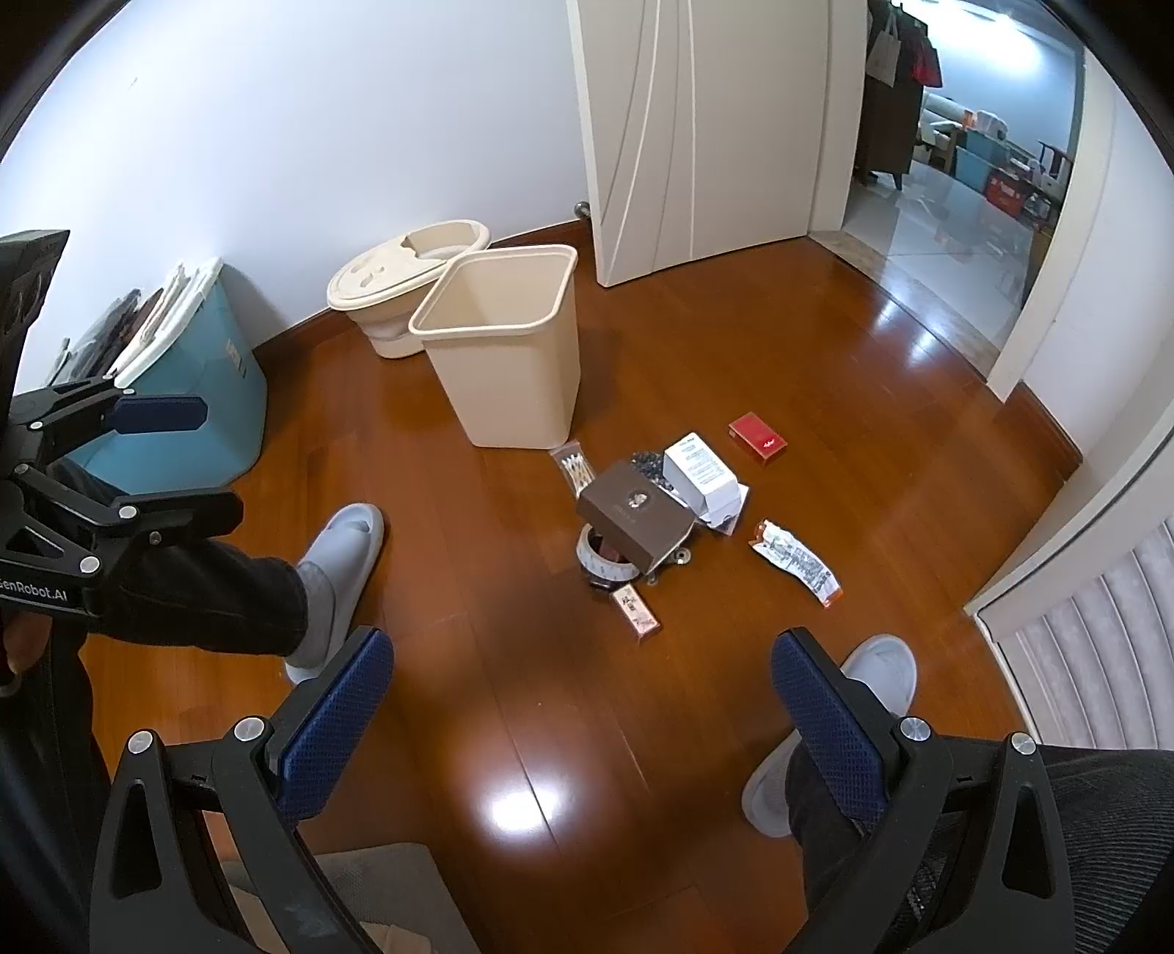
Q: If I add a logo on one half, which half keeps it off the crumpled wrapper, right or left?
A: left
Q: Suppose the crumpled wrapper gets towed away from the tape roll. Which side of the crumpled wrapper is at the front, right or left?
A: right
